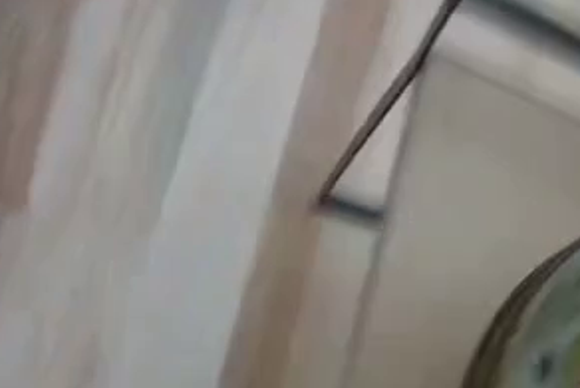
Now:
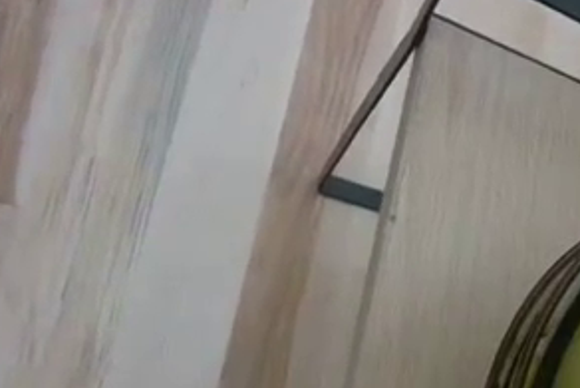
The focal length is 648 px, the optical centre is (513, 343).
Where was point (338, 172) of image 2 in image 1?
[338, 189]
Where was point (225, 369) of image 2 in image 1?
[223, 376]
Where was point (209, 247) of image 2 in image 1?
[211, 259]
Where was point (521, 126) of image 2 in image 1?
[511, 153]
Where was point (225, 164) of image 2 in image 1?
[229, 180]
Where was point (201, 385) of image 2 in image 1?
out of view
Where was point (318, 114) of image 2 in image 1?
[320, 135]
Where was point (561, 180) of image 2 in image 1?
[547, 204]
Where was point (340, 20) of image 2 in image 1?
[343, 47]
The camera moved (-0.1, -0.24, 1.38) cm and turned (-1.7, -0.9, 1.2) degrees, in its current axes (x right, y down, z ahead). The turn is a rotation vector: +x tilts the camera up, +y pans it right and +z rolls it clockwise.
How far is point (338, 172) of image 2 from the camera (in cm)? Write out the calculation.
Same point in image 1: (338, 189)
Lens distortion: small
Without the rotation = (338, 189) rotated by (1.7, 0.9, -1.2) degrees = (344, 173)
Shift in x = 344 - 338 = 6 px, too small to triangulate
Estimated depth ≈ 32.1 cm
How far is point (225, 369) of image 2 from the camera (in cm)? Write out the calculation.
Same point in image 1: (223, 376)
Lens distortion: small
Without the rotation = (223, 376) rotated by (1.7, 0.9, -1.2) degrees = (236, 362)
Shift in x = 236 - 225 = 11 px
Pixels from centre = 236 - 513 = -277 px
Depth = (focal length * move right - pixels from centre * move ahead) / shift = (648 * (-0.1) - (-277) * 1.38) / 11 = (-64.8 - (-382.26)) / 11 = 317.46 / 11 = 28.9 cm
